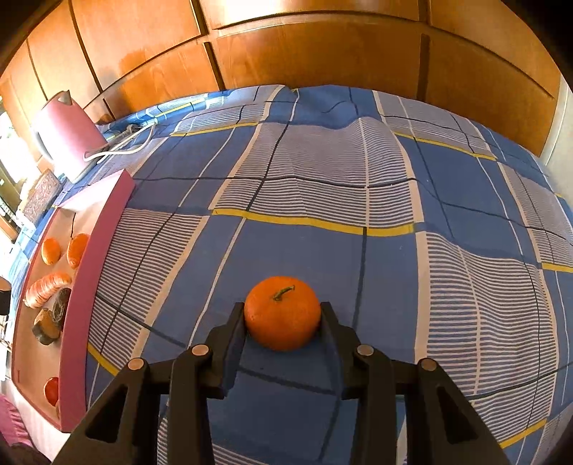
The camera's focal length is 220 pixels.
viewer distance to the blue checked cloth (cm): 18.7
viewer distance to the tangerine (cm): 10.0
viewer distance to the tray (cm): 15.8
